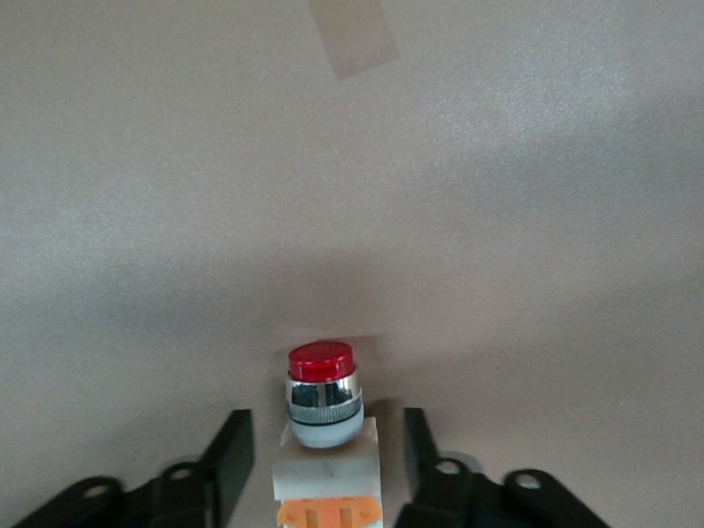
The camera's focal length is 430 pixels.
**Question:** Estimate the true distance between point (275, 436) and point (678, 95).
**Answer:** about 0.198 m

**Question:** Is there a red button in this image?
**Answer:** yes

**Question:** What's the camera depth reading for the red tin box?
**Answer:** I can't tell, because I don't see any red tin box.

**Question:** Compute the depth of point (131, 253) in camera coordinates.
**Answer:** about 0.163 m

